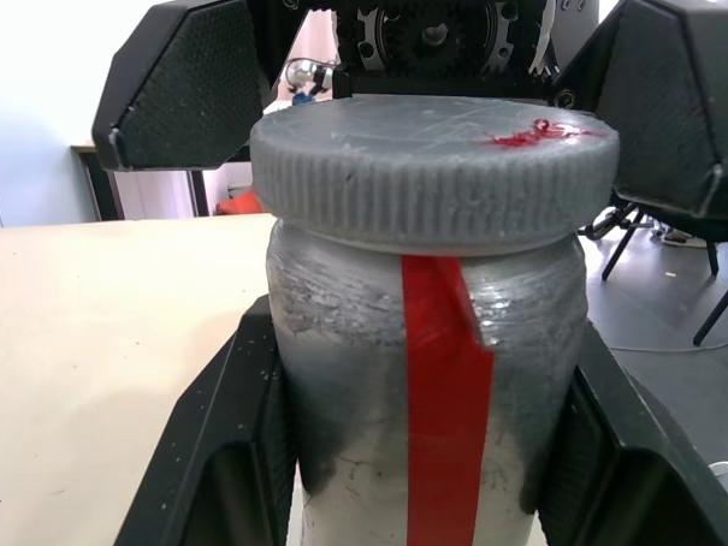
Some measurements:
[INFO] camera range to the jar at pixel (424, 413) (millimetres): 59
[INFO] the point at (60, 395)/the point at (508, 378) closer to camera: point at (508, 378)
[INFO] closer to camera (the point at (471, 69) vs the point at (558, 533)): point at (558, 533)
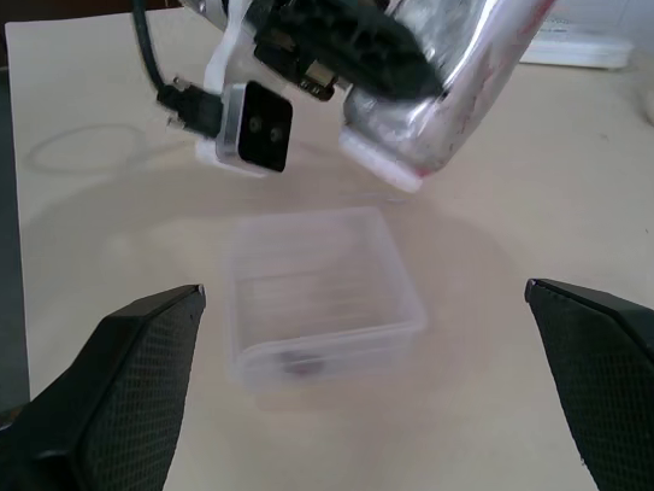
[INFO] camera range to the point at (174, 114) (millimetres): 238
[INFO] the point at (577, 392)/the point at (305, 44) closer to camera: point at (577, 392)
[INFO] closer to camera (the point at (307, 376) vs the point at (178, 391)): point at (178, 391)
